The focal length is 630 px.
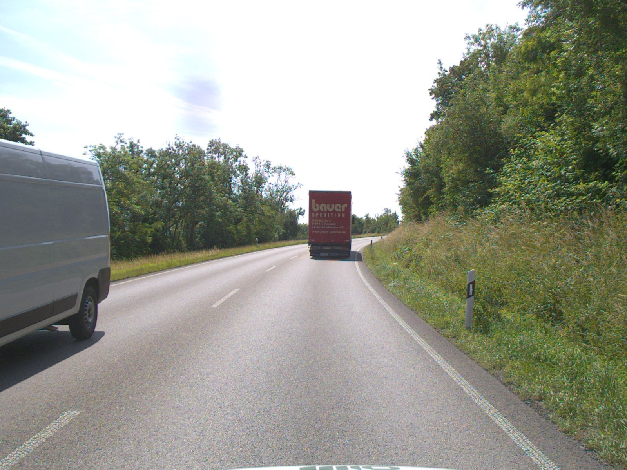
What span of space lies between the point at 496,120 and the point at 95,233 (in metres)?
23.1

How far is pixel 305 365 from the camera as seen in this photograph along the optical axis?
7431 mm

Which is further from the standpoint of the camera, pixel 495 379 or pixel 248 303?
pixel 248 303

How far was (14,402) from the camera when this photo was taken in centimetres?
576

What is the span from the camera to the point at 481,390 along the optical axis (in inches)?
251

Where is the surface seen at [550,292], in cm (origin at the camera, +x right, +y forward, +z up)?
(440, 1173, -102)

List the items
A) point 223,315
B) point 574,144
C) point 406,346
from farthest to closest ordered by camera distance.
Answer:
point 574,144, point 223,315, point 406,346

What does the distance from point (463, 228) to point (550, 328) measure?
47.1ft

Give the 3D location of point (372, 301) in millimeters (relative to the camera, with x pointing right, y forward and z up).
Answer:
(1358, 14537, -1463)

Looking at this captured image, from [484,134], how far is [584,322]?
734 inches

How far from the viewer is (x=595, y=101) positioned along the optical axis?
1458cm

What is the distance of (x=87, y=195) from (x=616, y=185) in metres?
11.3

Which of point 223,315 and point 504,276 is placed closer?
point 223,315

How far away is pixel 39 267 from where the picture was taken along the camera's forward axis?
7.23 meters

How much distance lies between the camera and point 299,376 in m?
6.83

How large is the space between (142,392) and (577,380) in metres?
4.31

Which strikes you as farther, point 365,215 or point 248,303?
point 365,215

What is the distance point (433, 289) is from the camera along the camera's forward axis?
16.7m

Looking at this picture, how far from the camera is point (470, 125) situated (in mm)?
28543

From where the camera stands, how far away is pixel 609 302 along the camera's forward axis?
905 centimetres

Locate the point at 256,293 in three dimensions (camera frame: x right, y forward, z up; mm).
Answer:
(-1428, 15885, -1402)

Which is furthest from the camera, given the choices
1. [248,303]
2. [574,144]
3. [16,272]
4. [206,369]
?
[574,144]

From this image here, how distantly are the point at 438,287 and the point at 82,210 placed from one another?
10.6m
